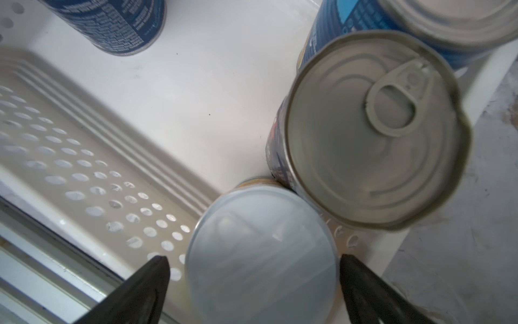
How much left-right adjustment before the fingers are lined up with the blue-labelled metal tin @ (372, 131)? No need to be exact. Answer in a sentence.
That's 46 mm to the right.

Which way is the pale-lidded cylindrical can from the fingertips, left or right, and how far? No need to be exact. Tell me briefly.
From here, 2 mm to the right.

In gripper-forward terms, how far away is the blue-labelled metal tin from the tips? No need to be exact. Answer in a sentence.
It's 8 mm.

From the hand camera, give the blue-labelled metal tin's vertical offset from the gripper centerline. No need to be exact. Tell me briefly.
About 65 mm up.

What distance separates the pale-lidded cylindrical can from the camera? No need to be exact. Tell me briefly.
About 87 mm.

